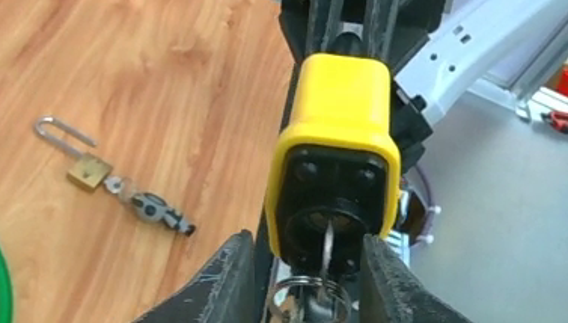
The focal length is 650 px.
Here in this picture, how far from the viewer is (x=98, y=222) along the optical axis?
21.29 inches

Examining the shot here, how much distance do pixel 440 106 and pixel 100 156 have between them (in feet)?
0.982

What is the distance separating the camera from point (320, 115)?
0.145 metres

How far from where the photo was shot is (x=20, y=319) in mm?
470

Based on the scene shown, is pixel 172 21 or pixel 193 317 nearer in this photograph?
pixel 193 317

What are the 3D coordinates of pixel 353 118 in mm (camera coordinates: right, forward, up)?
(15, 144, 9)

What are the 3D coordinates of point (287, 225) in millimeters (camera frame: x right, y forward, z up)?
(1, 150, -15)

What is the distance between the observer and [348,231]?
148 mm

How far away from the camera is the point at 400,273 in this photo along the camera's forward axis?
0.112 metres

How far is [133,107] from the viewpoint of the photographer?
2.072 ft

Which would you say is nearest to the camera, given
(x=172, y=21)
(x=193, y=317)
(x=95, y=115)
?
(x=193, y=317)

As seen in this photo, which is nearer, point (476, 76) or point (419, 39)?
point (419, 39)

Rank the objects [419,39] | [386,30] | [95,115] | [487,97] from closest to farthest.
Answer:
[386,30]
[419,39]
[95,115]
[487,97]

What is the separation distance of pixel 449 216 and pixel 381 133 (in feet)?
1.908

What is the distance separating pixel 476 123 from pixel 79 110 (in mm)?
487

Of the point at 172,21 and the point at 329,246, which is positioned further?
the point at 172,21

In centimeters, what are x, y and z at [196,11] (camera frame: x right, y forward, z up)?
(-10.0, 75.7, 17.3)

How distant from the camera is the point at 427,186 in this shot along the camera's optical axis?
0.704 metres

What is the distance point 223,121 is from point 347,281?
51.8 centimetres

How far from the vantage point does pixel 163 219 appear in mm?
555

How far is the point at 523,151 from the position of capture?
0.826m

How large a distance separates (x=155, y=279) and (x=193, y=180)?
4.34 inches

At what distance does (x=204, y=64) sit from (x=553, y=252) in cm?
44.3
